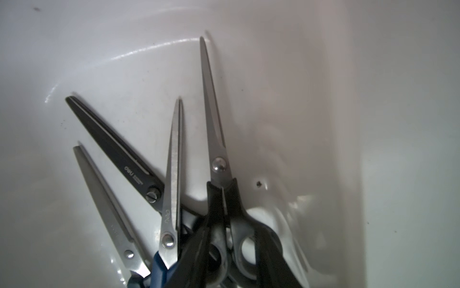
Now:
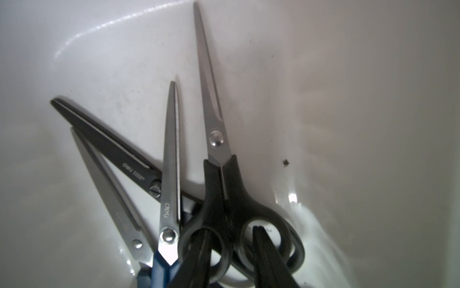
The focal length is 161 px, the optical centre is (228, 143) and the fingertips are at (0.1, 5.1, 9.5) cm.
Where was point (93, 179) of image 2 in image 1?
[90, 190]
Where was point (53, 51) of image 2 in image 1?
[49, 86]
